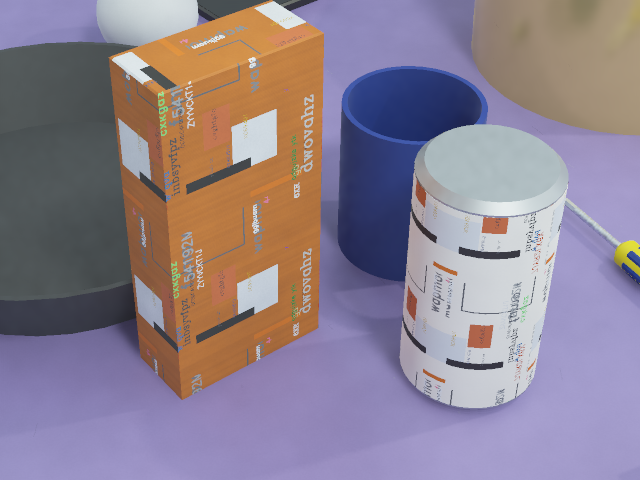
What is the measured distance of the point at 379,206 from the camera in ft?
2.035

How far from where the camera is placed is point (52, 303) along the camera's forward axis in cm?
57.0

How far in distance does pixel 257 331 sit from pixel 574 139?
0.274 metres

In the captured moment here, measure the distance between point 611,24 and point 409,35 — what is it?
6.97 inches

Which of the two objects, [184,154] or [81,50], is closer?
[184,154]

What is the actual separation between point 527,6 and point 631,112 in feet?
0.300

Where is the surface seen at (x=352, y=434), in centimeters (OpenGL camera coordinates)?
(1.5, -9.0, -56.1)

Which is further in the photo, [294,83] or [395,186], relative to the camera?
[395,186]

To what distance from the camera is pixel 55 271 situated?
25.28 inches

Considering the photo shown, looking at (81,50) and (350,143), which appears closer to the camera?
(350,143)

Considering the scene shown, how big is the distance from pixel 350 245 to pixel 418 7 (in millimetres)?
295

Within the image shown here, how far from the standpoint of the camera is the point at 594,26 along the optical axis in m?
0.719

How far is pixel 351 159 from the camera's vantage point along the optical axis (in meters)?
0.619

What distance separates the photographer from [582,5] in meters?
0.714

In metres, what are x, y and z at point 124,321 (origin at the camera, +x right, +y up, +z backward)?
(-0.099, -0.041, -0.618)

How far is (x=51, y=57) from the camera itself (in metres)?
0.746

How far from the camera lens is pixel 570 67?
0.742 metres
